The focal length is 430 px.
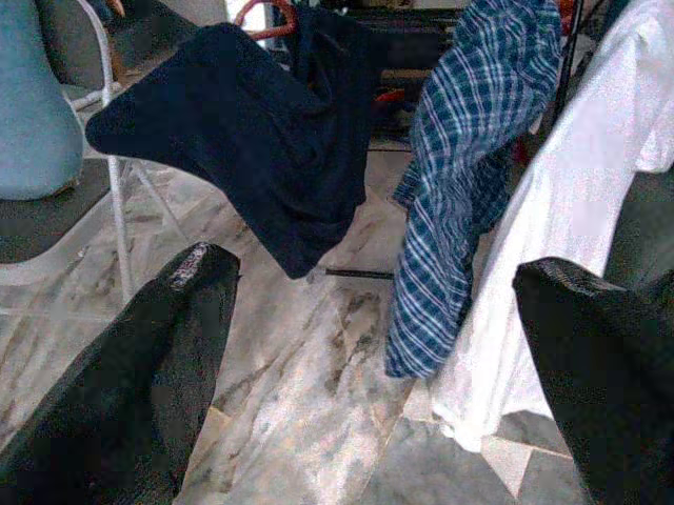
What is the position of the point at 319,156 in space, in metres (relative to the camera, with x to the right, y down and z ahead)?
(-0.021, -0.106, 0.495)

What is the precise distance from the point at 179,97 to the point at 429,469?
30.17 inches

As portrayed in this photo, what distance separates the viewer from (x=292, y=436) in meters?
0.87

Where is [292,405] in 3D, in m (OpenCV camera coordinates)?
(-0.098, 0.339, 0.917)

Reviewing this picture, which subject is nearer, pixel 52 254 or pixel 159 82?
pixel 159 82

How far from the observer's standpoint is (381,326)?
3.474 ft

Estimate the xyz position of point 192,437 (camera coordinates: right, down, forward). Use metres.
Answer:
(-0.026, 0.034, 0.076)

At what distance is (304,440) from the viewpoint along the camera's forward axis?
2.824 ft

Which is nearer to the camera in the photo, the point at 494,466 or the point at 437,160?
the point at 437,160

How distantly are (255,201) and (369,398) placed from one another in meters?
0.60

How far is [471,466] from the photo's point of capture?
0.81 m

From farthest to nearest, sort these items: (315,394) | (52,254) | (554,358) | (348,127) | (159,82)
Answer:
(315,394)
(52,254)
(348,127)
(159,82)
(554,358)

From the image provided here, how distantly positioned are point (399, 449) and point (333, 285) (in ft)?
1.51

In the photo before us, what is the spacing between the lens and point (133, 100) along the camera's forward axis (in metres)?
0.39

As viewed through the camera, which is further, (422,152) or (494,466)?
(494,466)

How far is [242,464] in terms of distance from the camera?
0.83 meters

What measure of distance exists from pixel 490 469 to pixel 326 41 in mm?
788

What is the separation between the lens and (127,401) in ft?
0.18

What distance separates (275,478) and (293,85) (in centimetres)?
71.6

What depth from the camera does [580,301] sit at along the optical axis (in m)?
0.07

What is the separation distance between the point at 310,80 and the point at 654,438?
456 millimetres

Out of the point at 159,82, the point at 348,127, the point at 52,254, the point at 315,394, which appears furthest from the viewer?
the point at 315,394

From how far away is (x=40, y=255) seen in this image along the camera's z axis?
0.70 meters
